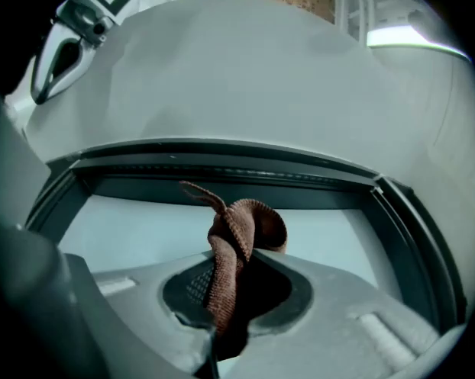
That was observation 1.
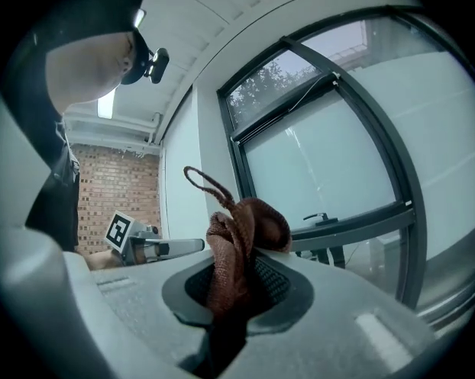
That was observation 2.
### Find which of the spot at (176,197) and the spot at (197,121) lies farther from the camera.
the spot at (176,197)

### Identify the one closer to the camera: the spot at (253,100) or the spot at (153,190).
the spot at (253,100)

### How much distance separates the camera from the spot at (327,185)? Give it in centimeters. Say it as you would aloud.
fifty-three centimetres

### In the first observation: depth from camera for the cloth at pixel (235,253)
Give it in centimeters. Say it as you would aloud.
nine centimetres

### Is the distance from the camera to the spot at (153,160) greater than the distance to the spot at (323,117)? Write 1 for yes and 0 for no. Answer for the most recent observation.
1

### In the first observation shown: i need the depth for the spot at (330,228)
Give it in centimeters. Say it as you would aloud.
nineteen centimetres

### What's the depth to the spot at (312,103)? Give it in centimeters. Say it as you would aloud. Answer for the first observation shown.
seventeen centimetres

